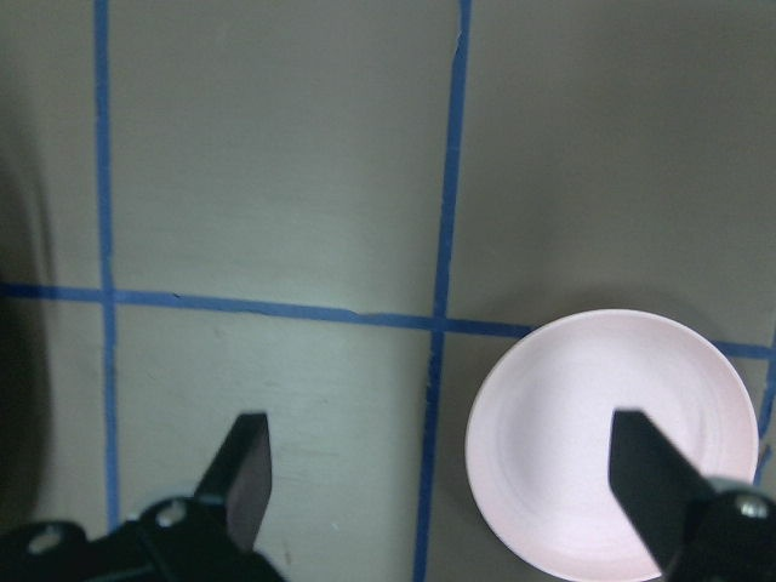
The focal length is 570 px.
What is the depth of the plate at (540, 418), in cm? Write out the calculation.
Actual span ≈ 19.4 cm
Edges: (504, 543), (705, 339)
Span in pixels = √((705 - 504)² + (543 - 339)²) = 286 px
Distance = focal length · actual span / span in pixels = 570 · 19.4 / 286 = 38.7 cm
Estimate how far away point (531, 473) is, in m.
0.410
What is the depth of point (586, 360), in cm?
39.6
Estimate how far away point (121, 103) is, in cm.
38.3
